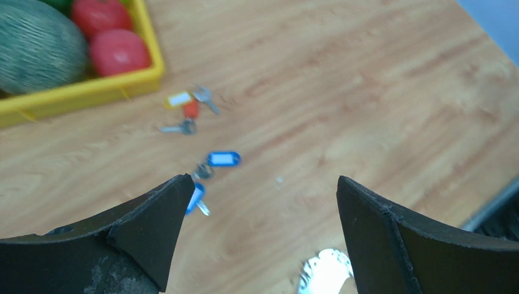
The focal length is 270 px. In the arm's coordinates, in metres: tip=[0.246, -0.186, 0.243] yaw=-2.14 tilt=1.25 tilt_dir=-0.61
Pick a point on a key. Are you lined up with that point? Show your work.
Key: pixel (186, 128)
Spot straight below the gripper: (238, 220)
Offset right in the picture ≈ -0.085 m
Offset up in the picture ≈ 0.132 m
Picture right, in the arm's axes = (cos(yaw), sin(yaw)) = (cos(-2.14), sin(-2.14)) = (-0.539, -0.842)
Picture up, in the arm's axes = (-sin(yaw), cos(yaw)) = (0.842, -0.539)
Move = offset right × picture right + offset up × picture up = -0.085 × (-0.539, -0.842) + 0.132 × (0.842, -0.539) = (0.157, 0.000) m
New position = tip + move = (0.246, -0.186) + (0.157, 0.000) = (0.403, -0.186) m
Length of the move = √(0.157² + 0.000²) = 0.157 m
Lined up (within 0.02 m)? 0.157 ≥ 0.02, so no
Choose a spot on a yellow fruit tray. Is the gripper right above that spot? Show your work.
Yellow fruit tray: pixel (24, 108)
Spot straight below the gripper: (238, 220)
Offset right in the picture ≈ -0.272 m
Offset up in the picture ≈ 0.121 m
Picture right, in the arm's axes = (cos(yaw), sin(yaw)) = (cos(-2.14), sin(-2.14)) = (-0.539, -0.842)
Picture up, in the arm's axes = (-sin(yaw), cos(yaw)) = (0.842, -0.539)
Move = offset right × picture right + offset up × picture up = -0.272 × (-0.539, -0.842) + 0.121 × (0.842, -0.539) = (0.248, 0.164) m
New position = tip + move = (0.246, -0.186) + (0.248, 0.164) = (0.494, -0.022) m
Length of the move = √(0.248² + 0.164²) = 0.297 m
Lined up (within 0.02 m)? 0.297 ≥ 0.02, so no
